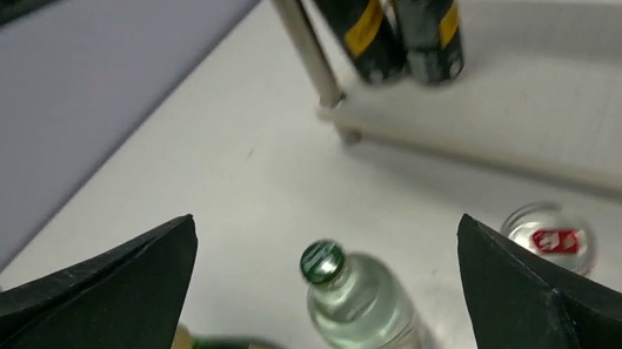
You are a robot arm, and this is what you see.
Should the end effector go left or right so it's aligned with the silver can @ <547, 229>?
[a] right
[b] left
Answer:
a
